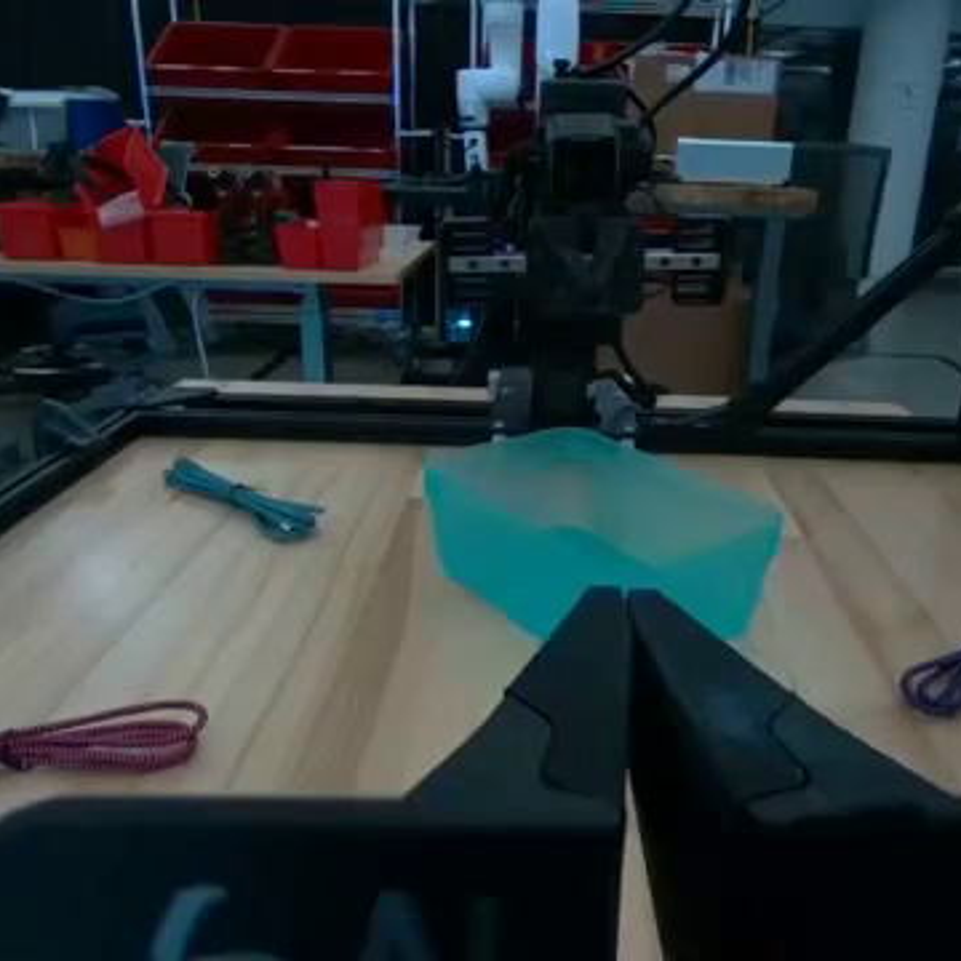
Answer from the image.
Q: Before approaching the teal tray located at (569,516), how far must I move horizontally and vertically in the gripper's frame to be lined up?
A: 0.4 cm left / 12.0 cm down
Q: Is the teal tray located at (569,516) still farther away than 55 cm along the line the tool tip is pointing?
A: No
